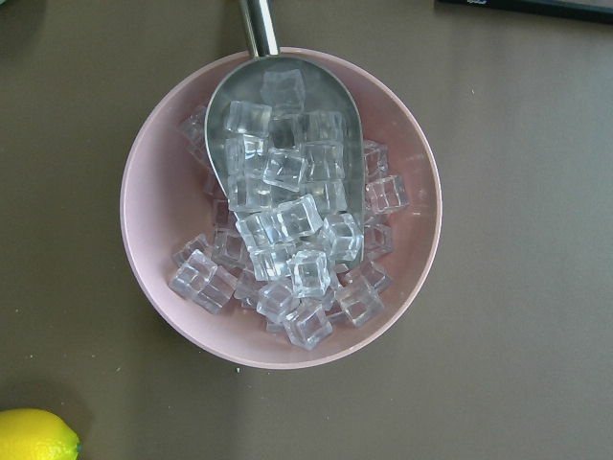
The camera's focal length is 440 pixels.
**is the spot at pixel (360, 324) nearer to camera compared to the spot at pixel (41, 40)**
yes

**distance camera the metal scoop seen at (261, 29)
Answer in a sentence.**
I'd estimate 25.3 centimetres.

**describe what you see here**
A top-down view of a pink bowl of clear ice-like cubes with a metal scoop in it, on a grayish-brown surface, with part of a yellow lemon-like object at the bottom left and the edge of a black object at the top right.

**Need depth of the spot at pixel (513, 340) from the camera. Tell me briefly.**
Maybe 37.1 centimetres.

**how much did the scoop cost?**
The photo doesn't show a price, so I can't tell what the scoop cost.

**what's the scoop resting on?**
The scoop is resting on the clear cubes in the bowl.

